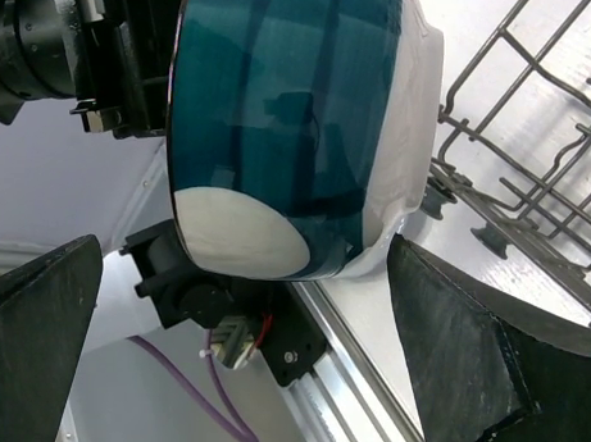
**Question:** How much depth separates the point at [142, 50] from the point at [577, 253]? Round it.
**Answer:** How much farther the point at [577, 253] is than the point at [142, 50] from the camera: 0.13 m.

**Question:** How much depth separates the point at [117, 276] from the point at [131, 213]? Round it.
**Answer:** How much farther the point at [131, 213] is than the point at [117, 276] from the camera: 0.34 m.

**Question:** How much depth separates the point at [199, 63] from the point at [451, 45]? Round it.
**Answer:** How much farther the point at [451, 45] is than the point at [199, 63] from the camera: 0.31 m.

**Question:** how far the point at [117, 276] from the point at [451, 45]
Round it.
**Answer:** The estimated distance from the point at [451, 45] to the point at [117, 276] is 0.34 m.

